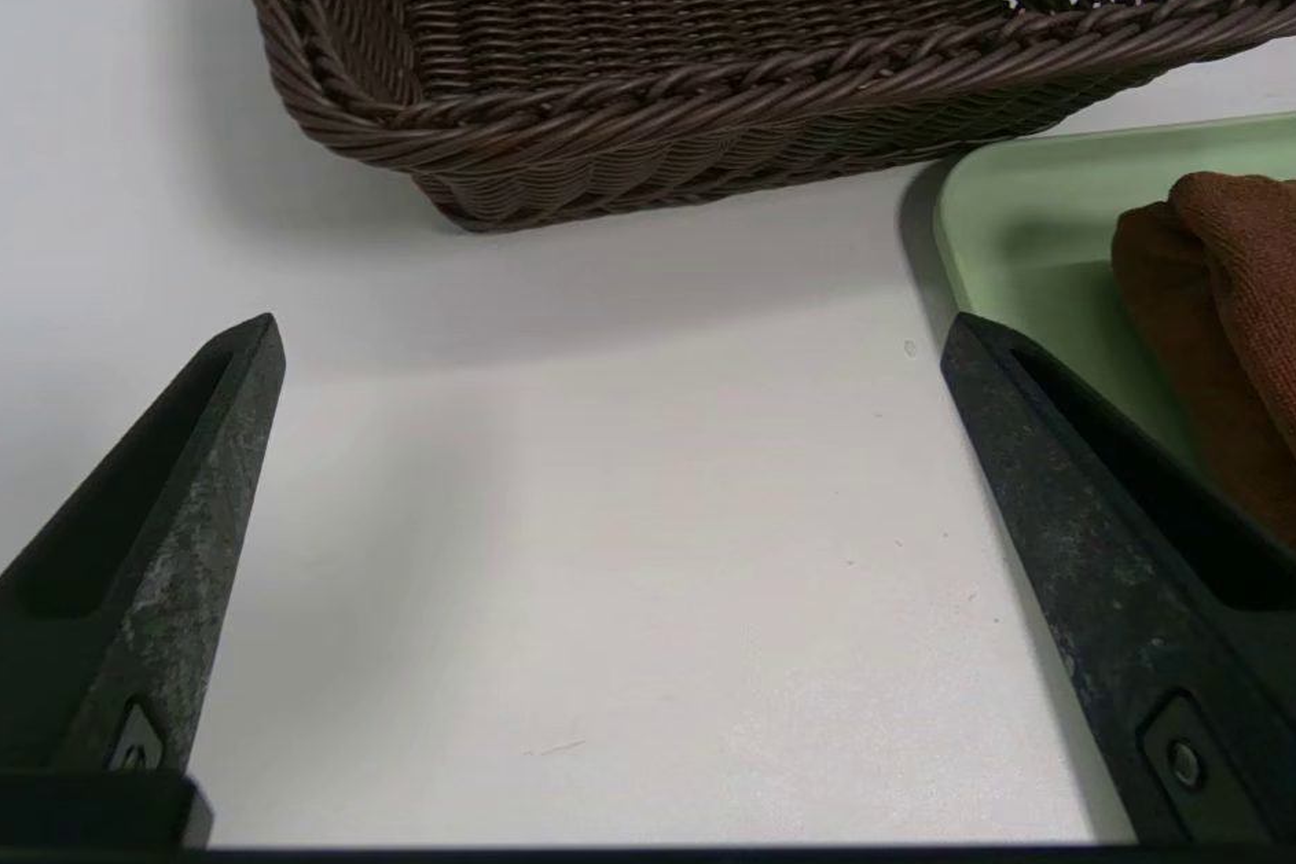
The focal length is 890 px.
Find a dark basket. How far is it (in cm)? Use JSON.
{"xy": [760, 28], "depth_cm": 33.3}
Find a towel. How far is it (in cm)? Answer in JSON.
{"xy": [1284, 331], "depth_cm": 22.9}
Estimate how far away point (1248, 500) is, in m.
0.24
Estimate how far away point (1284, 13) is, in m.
0.22
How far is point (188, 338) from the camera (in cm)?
29.6
